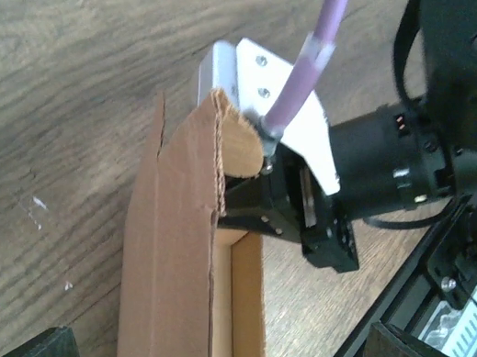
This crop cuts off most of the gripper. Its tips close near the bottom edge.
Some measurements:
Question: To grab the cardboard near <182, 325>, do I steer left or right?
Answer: From what I can see, left.

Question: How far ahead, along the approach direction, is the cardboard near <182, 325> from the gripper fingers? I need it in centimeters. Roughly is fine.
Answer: Estimated 2 cm.

